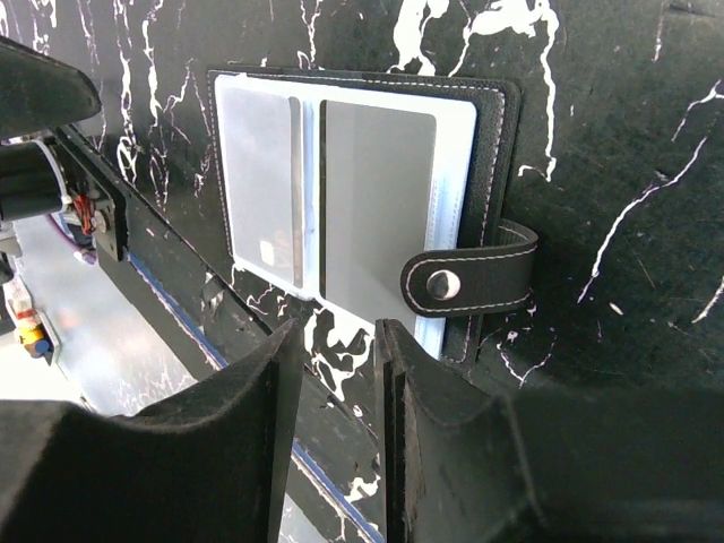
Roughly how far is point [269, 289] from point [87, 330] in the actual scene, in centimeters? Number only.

44.1

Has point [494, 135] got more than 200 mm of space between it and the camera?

no

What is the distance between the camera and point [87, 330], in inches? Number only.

22.2

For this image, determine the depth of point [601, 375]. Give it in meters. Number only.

0.140

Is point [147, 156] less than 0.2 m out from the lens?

no

